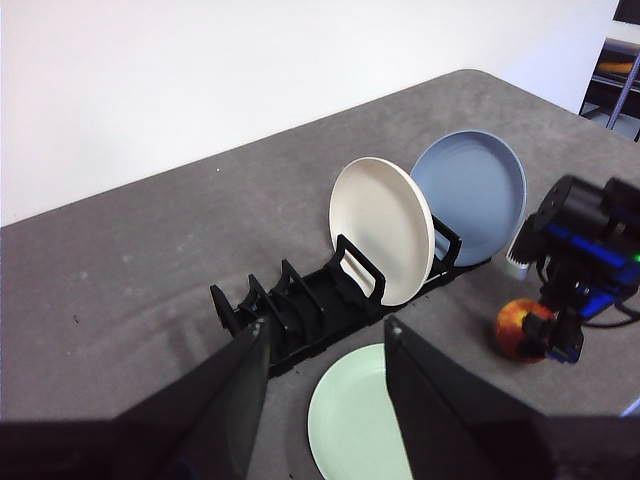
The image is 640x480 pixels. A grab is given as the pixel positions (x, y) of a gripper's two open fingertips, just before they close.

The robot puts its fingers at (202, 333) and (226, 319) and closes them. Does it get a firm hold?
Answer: No

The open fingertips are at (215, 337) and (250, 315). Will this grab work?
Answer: Yes

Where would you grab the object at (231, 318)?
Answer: [[217, 325], [241, 313]]

